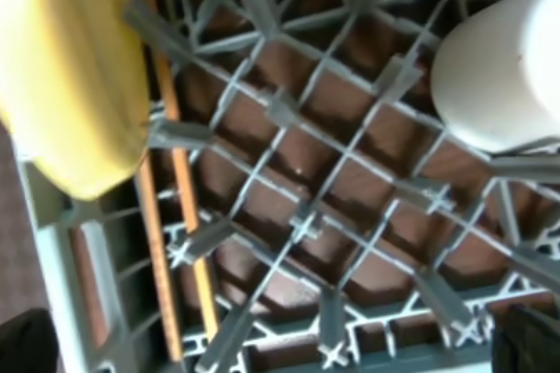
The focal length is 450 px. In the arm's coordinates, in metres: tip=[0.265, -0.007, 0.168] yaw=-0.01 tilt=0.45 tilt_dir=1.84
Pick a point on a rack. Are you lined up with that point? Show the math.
Rack: at (313, 224)
Where the gripper would land: (308, 240)
Gap right in the picture: about 0.004 m
Gap up in the picture: about 0.010 m
Picture right, in the arm's axes = (cos(yaw), sin(yaw)) = (cos(-0.01), sin(-0.01)) = (1.000, -0.010)
Picture up, in the arm's axes = (-sin(yaw), cos(yaw)) = (0.010, 1.000)
Move = gap right * picture right + gap up * picture up = 0.004 * (1.000, -0.010) + 0.010 * (0.010, 1.000) = (0.004, 0.010) m
Goal = tip + move = (0.265, -0.007) + (0.004, 0.010) = (0.269, 0.003) m
Distance to move = sqrt(0.004^2 + 0.010^2) = 0.011 m
Lined up (within 0.02 m)? 0.011 < 0.02, so yes
